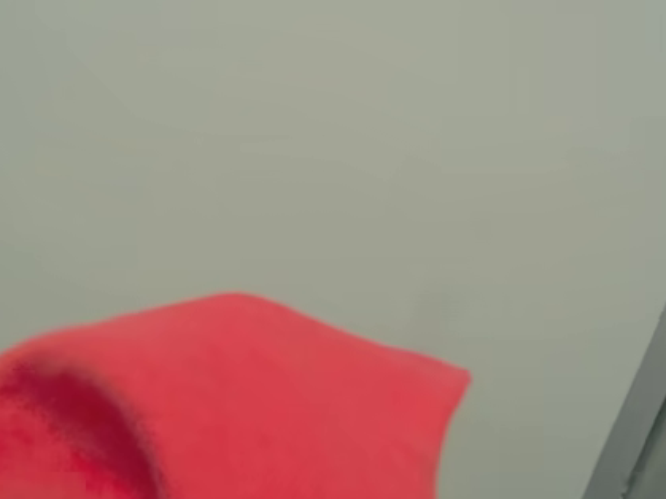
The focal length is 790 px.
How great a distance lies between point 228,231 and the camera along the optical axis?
621 millimetres

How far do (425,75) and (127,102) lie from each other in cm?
22.1

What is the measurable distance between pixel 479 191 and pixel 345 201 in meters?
0.100

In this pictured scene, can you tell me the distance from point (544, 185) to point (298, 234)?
187 mm

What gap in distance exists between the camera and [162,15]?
0.563 meters

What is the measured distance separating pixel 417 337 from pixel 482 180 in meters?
0.137

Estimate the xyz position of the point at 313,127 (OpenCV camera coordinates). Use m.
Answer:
(-0.015, -0.091, 0.592)

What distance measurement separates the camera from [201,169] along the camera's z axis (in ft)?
1.983

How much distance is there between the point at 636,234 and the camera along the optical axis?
61.6cm

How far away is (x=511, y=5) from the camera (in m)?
0.561

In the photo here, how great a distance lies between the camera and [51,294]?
0.642 metres

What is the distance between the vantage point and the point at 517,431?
67.3cm

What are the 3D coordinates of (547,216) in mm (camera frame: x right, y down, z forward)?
(159, -24, 613)

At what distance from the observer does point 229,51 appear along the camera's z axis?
0.573 meters

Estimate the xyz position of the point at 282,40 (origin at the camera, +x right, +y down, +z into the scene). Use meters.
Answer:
(-0.038, -0.151, 0.570)

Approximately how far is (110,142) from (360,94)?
195 mm

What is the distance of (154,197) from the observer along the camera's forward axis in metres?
0.612
